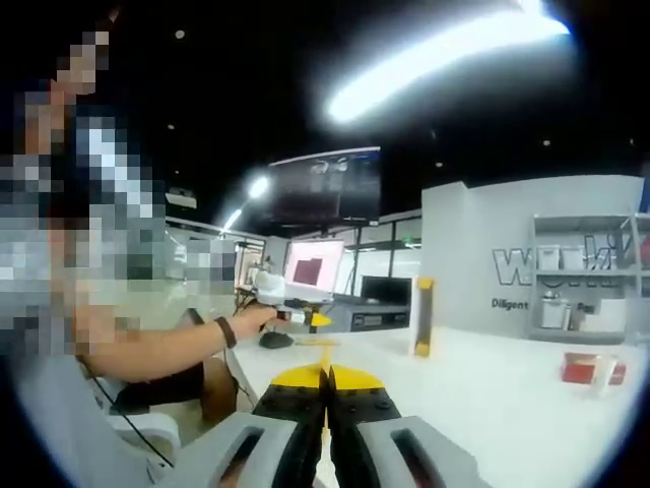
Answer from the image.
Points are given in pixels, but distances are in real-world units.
> Can you estimate how far point x=349, y=289 is from point x=455, y=275?
2.76 m
> Say whether point x=457, y=169 sits closer to the lens than point x=349, y=289 does. Yes or no?
yes
> Quick one: depth of point x=455, y=338?
0.84 m
> How far does point x=455, y=275 lie from the point of view of this shot?
2.57 m
> Tell me how far into the scene point x=464, y=224 sits, measured from the camera.
2.52 m
> How far away does point x=377, y=289 sit from the point where this was shot?
3.90 m
